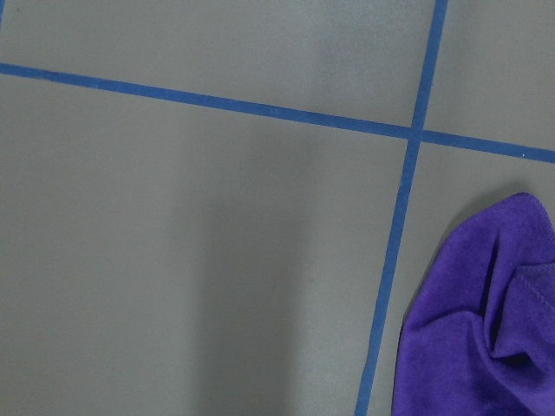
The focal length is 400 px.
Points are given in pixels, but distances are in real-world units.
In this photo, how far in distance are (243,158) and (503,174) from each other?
0.22 m

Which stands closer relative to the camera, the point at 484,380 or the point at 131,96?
the point at 484,380

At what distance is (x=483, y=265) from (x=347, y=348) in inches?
5.14

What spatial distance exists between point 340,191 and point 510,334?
0.16 m

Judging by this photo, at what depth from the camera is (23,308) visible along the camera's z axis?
0.38 metres

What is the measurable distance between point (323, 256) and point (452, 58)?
0.645 ft

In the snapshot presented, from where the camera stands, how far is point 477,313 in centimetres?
32.6

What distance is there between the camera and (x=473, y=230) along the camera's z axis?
314mm

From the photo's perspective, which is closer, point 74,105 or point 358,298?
point 358,298

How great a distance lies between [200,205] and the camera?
1.169 ft

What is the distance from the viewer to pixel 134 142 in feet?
1.19

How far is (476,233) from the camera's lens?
1.028 feet

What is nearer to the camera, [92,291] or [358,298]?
[358,298]

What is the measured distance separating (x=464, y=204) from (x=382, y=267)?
8.5 centimetres

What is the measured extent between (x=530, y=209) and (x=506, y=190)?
3.2 cm

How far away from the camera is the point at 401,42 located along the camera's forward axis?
0.34 metres

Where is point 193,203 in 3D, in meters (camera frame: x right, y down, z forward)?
(-0.075, -0.003, 0.357)

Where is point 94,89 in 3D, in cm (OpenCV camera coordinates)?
(-16.8, -10.7, 36.7)

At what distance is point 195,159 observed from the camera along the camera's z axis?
357 mm

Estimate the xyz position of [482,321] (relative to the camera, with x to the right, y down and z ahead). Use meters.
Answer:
(0.161, 0.090, 0.316)

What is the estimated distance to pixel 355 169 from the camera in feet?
1.12
